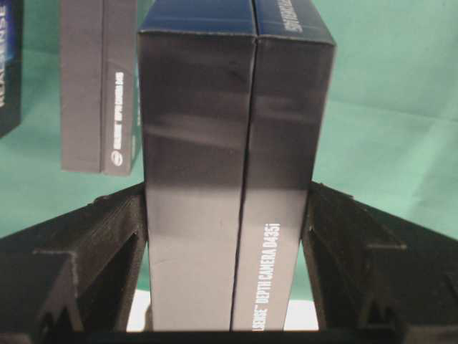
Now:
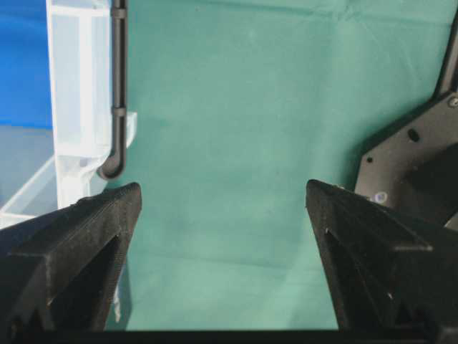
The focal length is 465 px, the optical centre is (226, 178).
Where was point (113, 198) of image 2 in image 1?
on the gripper
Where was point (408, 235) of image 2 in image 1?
on the gripper
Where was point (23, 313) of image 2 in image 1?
on the gripper
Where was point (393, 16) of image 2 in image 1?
out of view
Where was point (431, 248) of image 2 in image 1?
on the gripper
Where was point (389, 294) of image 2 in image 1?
on the gripper
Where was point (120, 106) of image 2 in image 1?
out of view
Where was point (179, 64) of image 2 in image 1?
out of view
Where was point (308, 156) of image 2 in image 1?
out of view
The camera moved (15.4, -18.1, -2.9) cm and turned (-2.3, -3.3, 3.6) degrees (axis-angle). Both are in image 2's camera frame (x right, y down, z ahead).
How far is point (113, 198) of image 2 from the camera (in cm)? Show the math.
Match in image 1: it moves with the camera, so can't triangulate
Estimated depth ~ 13.1 cm
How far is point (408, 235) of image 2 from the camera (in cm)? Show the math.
Match in image 1: it moves with the camera, so can't triangulate
Estimated depth ~ 10.0 cm
